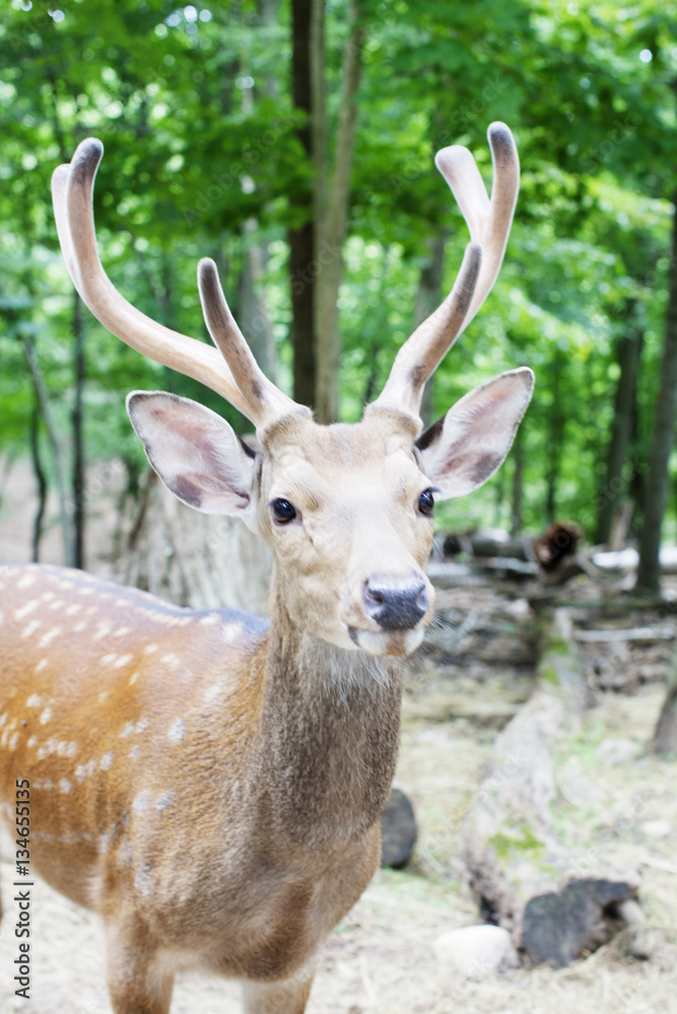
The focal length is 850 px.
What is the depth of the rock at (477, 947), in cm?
348.0
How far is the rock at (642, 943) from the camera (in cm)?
344.5
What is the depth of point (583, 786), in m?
4.77
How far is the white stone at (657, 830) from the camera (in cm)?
435.5
